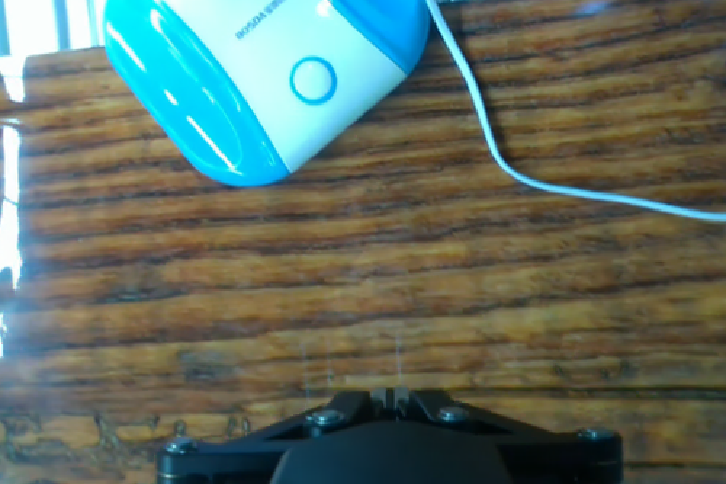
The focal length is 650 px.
The breadth of the round ringed button is about 1 inch.
The distance between the lens and the round ringed button is 14 inches.
